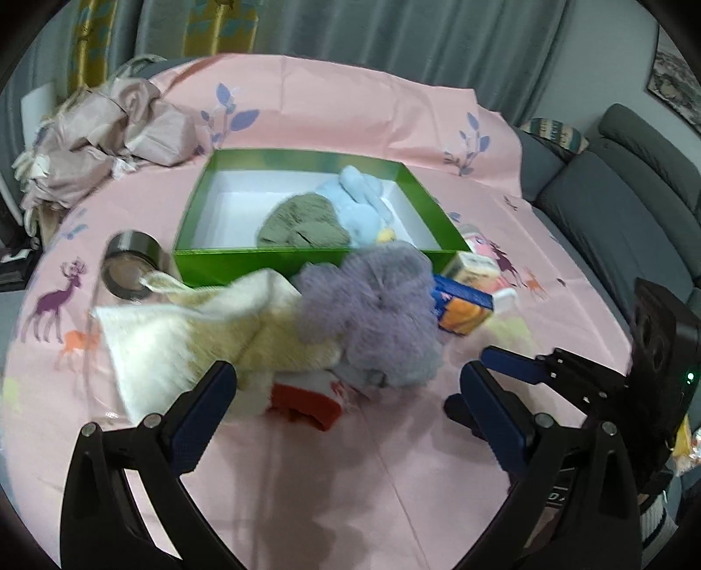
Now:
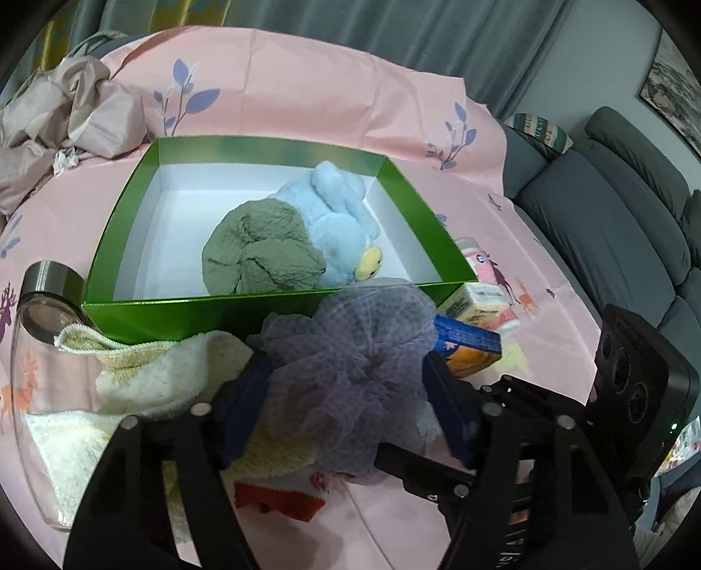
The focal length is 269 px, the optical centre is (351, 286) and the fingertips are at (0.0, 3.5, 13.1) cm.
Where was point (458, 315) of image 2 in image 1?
[454, 276]
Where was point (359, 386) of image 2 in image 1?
[370, 312]
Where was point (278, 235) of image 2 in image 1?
[316, 218]
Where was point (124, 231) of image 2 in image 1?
[197, 217]
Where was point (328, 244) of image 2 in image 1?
[352, 226]
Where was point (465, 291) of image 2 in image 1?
[458, 258]
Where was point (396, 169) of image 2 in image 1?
[410, 173]
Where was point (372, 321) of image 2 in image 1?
[381, 270]
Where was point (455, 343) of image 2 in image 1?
[450, 295]
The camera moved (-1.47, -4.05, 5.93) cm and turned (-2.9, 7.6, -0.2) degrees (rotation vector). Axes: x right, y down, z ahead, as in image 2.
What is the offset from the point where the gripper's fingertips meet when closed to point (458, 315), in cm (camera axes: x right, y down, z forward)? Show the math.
In image 1: (454, 276)
Lens distortion: small
Without the rotation = (454, 276) rotated by (2.9, -7.6, 0.2) degrees = (415, 263)
Shift in y = 263 - 315 = -52 px
Pixels from centre = 263 - 286 = -23 px
Depth = (focal length * move down - pixels from centre * move ahead) / shift = (269 * (-4.05) - (-23) * 5.93) / (-52) = (-1089.45 - (-136.39)) / (-52) = -953.06 / (-52) = 18.3 cm
Right of the camera: about 7.7 cm
Down from the camera: about 2.1 cm
Offset = (right, down, depth) - fingertips = (7.7, 2.1, 18.3) - (0.0, 3.5, 13.1) = (7.7, -1.4, 5.2) cm
Between the fingers? no
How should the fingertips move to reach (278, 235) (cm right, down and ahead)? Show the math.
In image 1: (316, 218)
Lens distortion: small
Without the rotation = (316, 218) rotated by (2.9, -7.6, 0.2) degrees = (278, 201)
Shift in y = 201 - 235 = -34 px
Pixels from centre = 201 - 286 = -85 px
Depth = (focal length * move down - pixels from centre * move ahead) / shift = (269 * (-4.05) - (-85) * 5.93) / (-34) = (-1089.45 - (-504.05)) / (-34) = -585.4 / (-34) = 17.2 cm
Right of the camera: about -4.9 cm
Down from the camera: about -3.4 cm
Offset = (right, down, depth) - fingertips = (-4.9, -3.4, 17.2) - (0.0, 3.5, 13.1) = (-4.9, -6.9, 4.1) cm
Between the fingers? no
